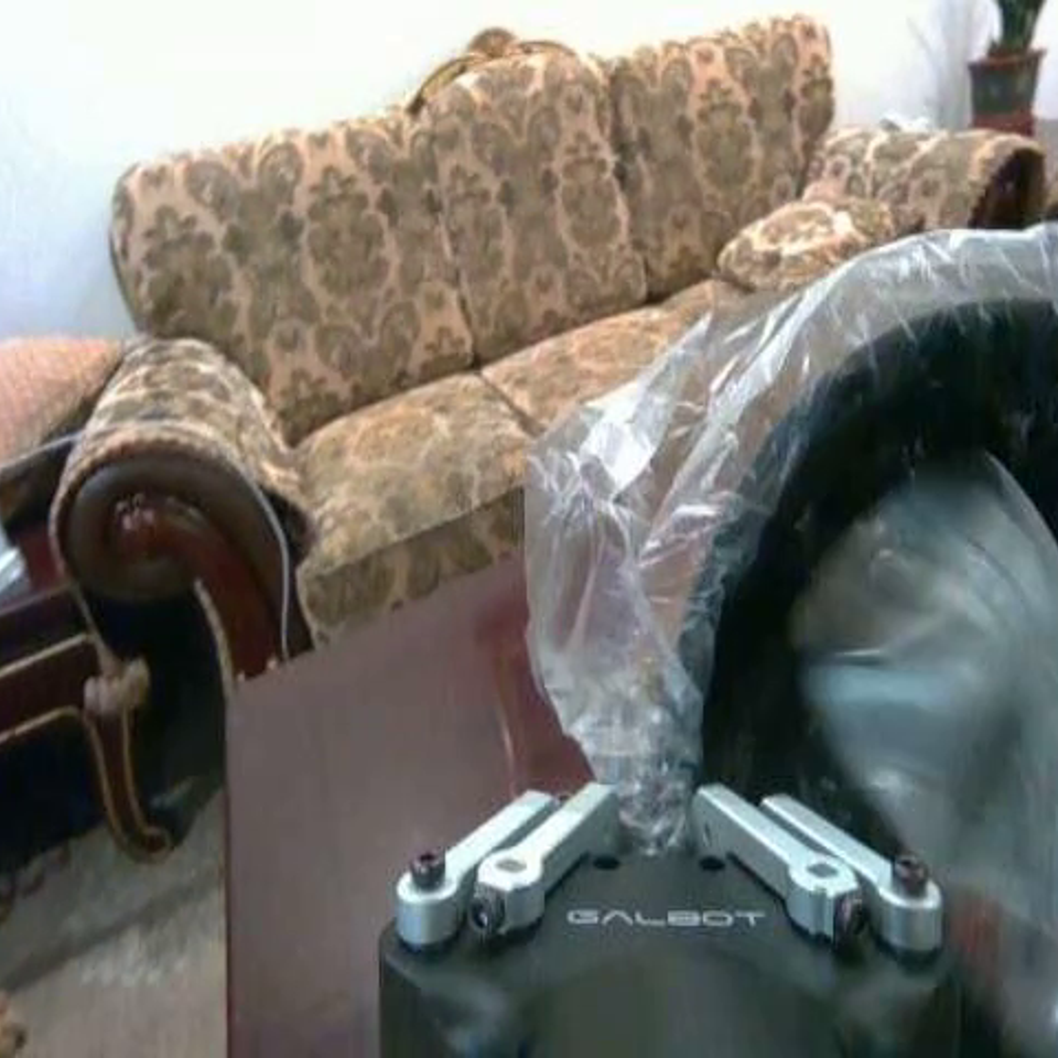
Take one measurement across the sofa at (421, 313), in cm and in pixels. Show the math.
Real size: about 214.7 cm
Opposite edges: (61, 482), (832, 123)
Size in the image = sqrt((832 - 61)^2 + (482 - 123)^2) = 850 px
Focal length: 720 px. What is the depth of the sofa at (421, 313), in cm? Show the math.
Depth = focal length * real size / size in the image = 720 * 214.7 / 850 = 181.9 cm
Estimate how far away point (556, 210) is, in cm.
197.8
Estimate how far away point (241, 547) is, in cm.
129.1
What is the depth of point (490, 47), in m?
2.015
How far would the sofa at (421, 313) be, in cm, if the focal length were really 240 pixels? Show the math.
Depth = focal length * real size / size in the image = 240 * 214.7 / 850 = 60.6 cm
